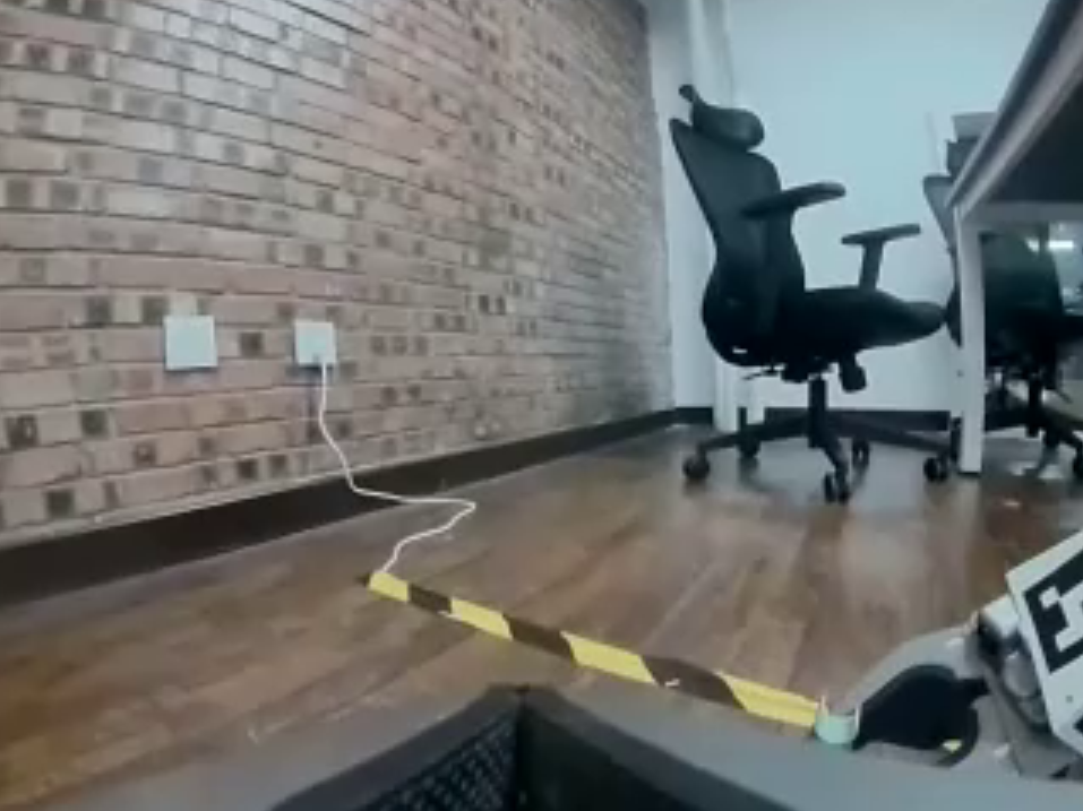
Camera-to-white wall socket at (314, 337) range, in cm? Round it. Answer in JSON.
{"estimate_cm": 99}
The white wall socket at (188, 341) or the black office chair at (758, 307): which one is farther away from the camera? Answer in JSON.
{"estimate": "black office chair"}
